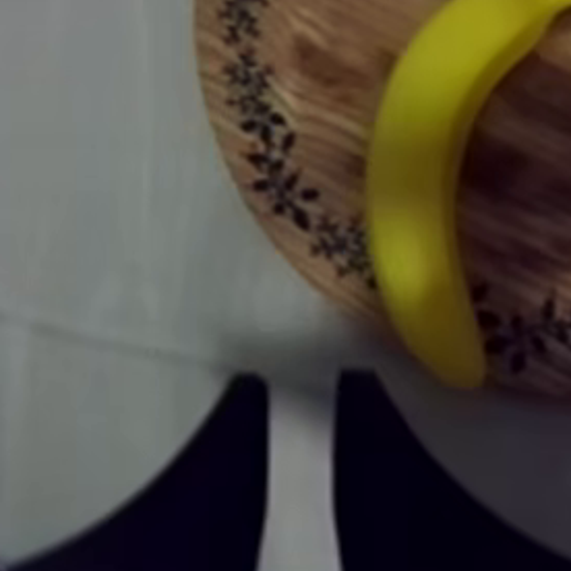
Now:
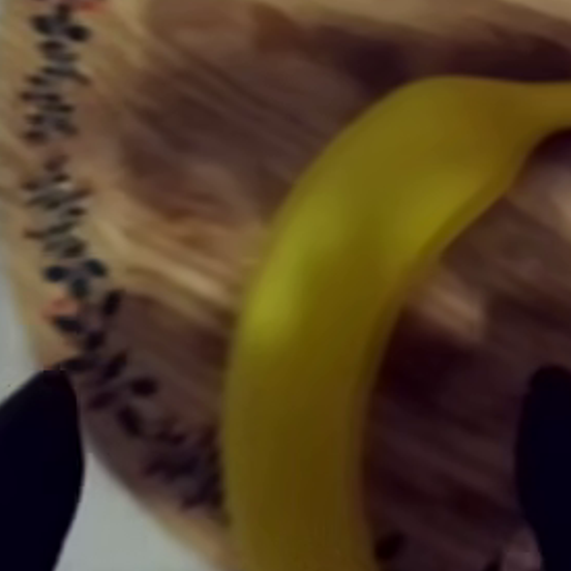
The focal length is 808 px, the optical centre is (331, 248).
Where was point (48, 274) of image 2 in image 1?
[243, 126]
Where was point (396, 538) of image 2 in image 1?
[484, 286]
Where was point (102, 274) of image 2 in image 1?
[281, 123]
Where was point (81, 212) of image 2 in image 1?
[266, 85]
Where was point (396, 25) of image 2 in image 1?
out of view
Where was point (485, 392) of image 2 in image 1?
[536, 182]
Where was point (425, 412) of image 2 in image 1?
[497, 198]
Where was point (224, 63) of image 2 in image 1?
out of view
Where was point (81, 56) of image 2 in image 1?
out of view
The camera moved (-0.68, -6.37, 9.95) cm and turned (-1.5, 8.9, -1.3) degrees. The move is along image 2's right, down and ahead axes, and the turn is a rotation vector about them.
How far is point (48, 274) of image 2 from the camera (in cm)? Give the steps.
Same point in image 1: (243, 126)
Lens distortion: too large to triangulate
Depth by eye ~ 20.3 cm
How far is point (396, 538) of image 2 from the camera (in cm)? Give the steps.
Same point in image 1: (484, 286)
Lens distortion: too large to triangulate
Depth by eye ~ 18.5 cm
